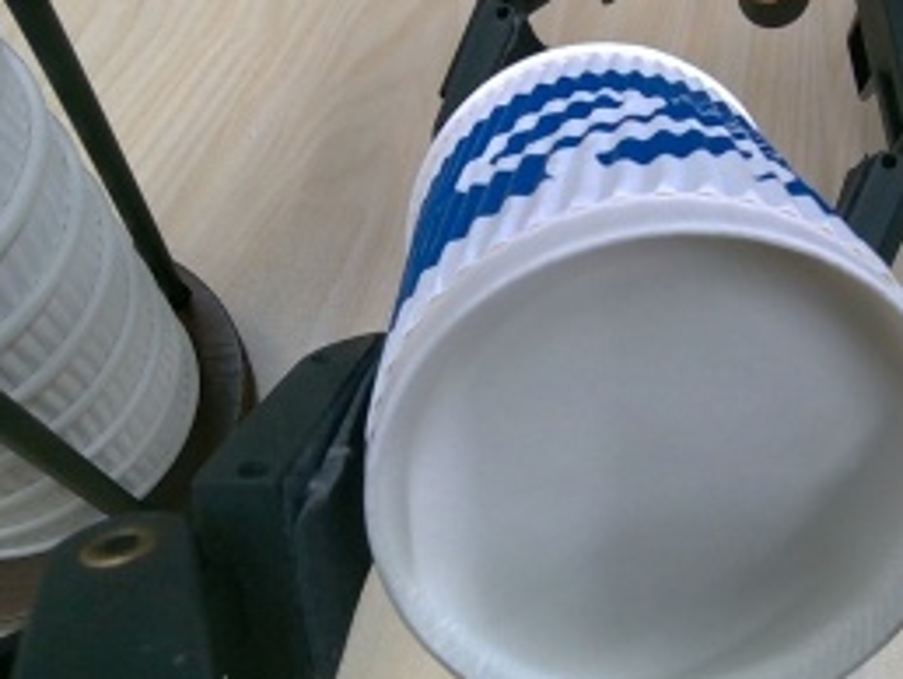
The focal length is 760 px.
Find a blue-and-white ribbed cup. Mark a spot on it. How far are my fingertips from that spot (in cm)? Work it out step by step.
Where the fingertips would meet: pixel (622, 387), depth ≈ 11.4 cm
Blue-and-white ribbed cup: pixel (666, 432), depth ≈ 7.3 cm
Ahead = object depth − fingertip depth = 7.3 − 11.4 = -4.1 cm
Right of the fingertips ≈ 0.1 cm
Down from the fingertips ≈ 0.2 cm
Distance = √(ahead² + right² + down²) = √((-4.1)² + 0.1² + 0.2²) = 4.1 cm
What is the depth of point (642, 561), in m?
0.078
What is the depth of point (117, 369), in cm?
15.7
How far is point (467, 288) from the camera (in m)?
0.065
